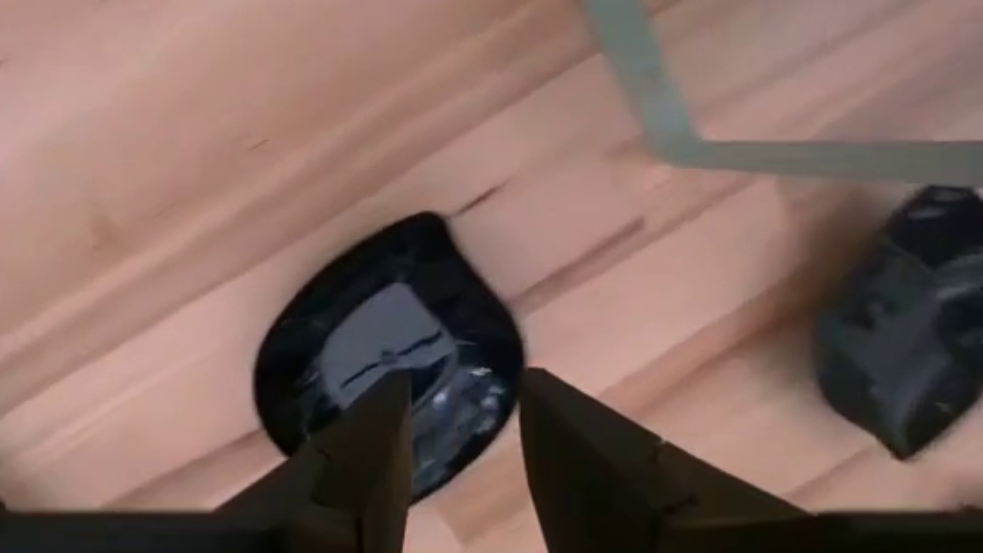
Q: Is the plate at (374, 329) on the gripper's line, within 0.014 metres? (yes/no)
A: no
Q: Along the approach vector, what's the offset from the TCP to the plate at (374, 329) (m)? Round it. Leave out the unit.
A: 0.08
